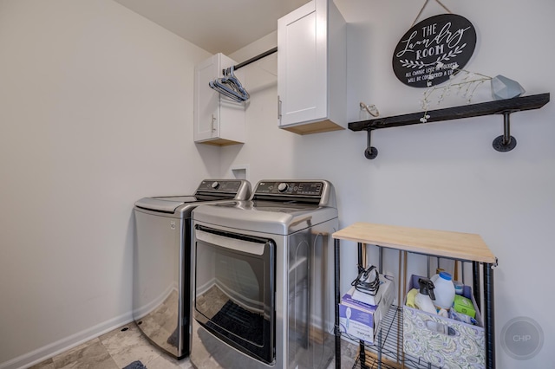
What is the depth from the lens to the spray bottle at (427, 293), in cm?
87.5
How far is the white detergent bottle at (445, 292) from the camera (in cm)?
87.9
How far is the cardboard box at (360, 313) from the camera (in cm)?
91.6
